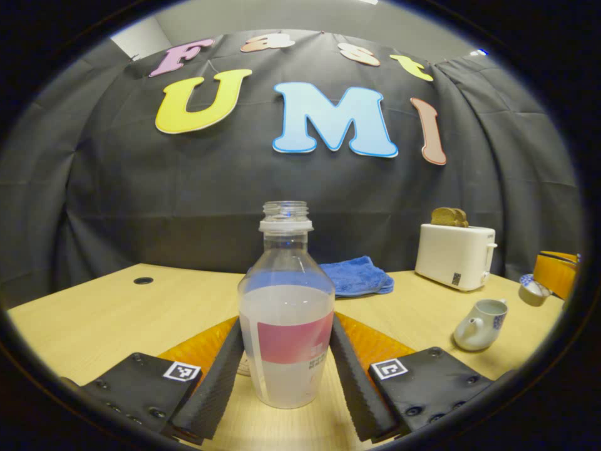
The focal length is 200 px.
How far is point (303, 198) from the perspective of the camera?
21.74 inches

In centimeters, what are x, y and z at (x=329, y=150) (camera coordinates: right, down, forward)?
(9.0, -25.2, 55.0)

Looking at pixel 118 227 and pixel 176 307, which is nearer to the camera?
pixel 176 307

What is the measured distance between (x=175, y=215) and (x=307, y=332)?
58.0 cm

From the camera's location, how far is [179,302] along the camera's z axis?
34.4 centimetres

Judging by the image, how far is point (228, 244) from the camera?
1.785ft

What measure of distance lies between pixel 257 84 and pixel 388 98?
483mm

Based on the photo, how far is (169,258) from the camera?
53.3 cm

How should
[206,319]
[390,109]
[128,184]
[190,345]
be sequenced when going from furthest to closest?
1. [390,109]
2. [128,184]
3. [206,319]
4. [190,345]

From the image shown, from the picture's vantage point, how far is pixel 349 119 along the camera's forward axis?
0.548 metres

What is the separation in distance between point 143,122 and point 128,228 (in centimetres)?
46.4

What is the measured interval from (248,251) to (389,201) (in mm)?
458

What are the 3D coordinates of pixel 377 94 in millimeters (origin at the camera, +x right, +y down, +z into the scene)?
(303, -549, 553)

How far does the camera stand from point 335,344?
0.356ft

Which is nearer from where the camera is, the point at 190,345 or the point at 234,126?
the point at 190,345

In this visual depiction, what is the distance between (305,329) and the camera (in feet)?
0.325

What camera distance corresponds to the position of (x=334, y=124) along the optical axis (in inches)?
21.44
